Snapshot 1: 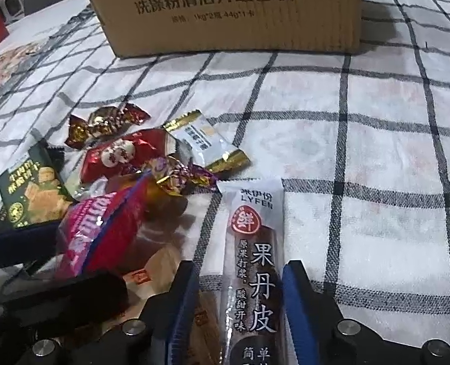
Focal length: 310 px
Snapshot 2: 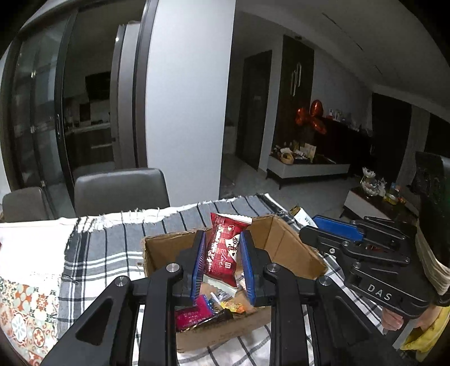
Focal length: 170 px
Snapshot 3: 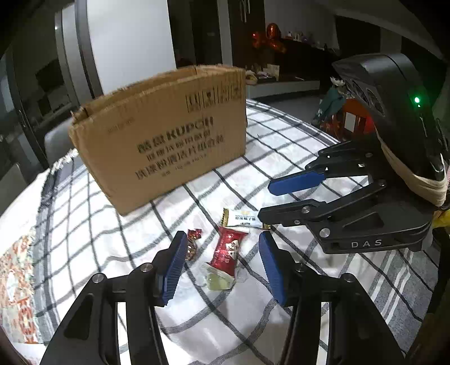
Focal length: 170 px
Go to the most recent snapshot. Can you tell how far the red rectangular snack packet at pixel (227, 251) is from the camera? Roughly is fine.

About 17 centimetres from the camera.

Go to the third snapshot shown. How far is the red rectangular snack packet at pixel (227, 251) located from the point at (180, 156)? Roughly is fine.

Roughly 13 centimetres in a straight line.

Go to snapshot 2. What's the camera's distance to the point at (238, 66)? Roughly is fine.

Somewhere near 275 centimetres.

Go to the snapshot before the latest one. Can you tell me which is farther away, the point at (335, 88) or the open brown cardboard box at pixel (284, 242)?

Probably the point at (335, 88).

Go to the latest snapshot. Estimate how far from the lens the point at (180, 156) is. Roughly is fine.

About 22 centimetres.

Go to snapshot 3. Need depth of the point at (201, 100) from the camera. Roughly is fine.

The depth is 19 centimetres.

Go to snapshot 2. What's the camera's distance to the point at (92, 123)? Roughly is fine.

That's 240 centimetres.

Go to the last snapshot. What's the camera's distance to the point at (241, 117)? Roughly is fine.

Somewhere near 24 centimetres.

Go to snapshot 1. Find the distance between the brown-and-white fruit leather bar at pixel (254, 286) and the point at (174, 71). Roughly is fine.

Roughly 20 centimetres in a straight line.

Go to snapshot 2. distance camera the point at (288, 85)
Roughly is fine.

Somewhere near 200 centimetres.

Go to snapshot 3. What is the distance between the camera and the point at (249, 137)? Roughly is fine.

Close to 34 centimetres.

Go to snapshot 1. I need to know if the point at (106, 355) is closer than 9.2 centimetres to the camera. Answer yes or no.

Yes.

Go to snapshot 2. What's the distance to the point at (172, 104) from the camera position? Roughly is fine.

105 centimetres, roughly.

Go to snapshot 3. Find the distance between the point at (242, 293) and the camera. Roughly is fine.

Approximately 15 centimetres.

